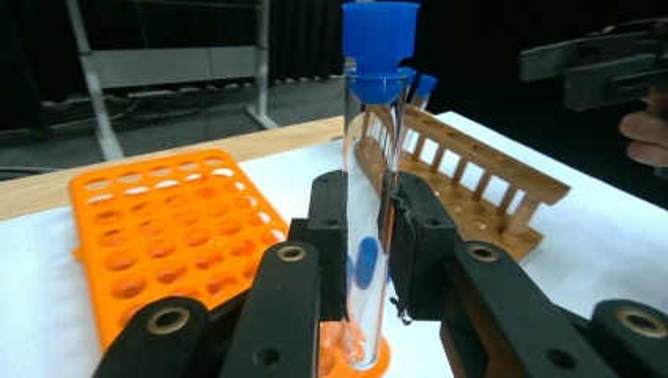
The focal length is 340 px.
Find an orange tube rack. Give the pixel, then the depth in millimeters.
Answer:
[164, 229], 232 millimeters

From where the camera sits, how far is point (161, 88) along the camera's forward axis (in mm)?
2013

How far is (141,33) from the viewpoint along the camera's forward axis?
5.399 ft

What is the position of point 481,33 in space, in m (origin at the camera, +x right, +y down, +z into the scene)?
(0.499, -0.530, 1.154)

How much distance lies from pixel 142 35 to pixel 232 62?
445mm

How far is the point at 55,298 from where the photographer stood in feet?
0.76

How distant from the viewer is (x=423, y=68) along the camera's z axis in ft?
4.61

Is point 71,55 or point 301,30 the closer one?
point 71,55

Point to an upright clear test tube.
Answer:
[371,196]

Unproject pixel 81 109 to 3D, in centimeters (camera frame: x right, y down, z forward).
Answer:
(-130.3, -41.4, 174.7)

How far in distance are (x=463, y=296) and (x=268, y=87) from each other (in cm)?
247.8

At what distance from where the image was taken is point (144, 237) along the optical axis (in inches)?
8.76

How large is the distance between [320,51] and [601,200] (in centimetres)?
237.5

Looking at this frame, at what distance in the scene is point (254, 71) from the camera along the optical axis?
5.861 feet

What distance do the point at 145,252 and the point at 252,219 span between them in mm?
74

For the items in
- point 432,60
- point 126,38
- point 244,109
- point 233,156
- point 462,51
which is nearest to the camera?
point 233,156

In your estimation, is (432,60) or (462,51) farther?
(432,60)

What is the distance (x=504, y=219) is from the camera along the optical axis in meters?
0.35

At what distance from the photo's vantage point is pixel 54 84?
1.70m
